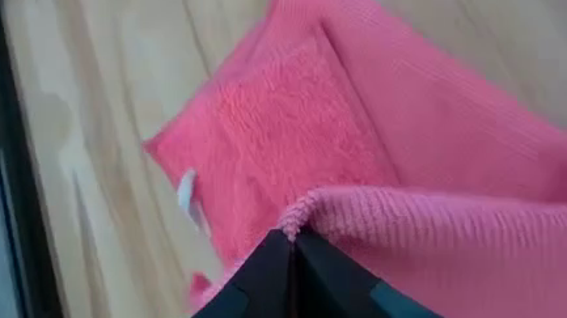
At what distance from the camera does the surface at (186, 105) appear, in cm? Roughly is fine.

The camera sees the surface at (186, 105) at a depth of 23cm.

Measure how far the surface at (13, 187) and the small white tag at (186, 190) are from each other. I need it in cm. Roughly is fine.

The Euclidean distance from the surface at (13, 187) to the small white tag at (186, 190) measures 16cm.

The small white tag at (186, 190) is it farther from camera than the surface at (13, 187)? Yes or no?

no

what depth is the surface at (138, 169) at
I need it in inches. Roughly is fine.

From the viewpoint of this photo, the surface at (138, 169) is 10in away.

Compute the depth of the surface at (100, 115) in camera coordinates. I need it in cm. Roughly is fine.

In camera coordinates, the surface at (100, 115) has a depth of 27cm.

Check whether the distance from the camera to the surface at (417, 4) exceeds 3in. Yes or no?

yes

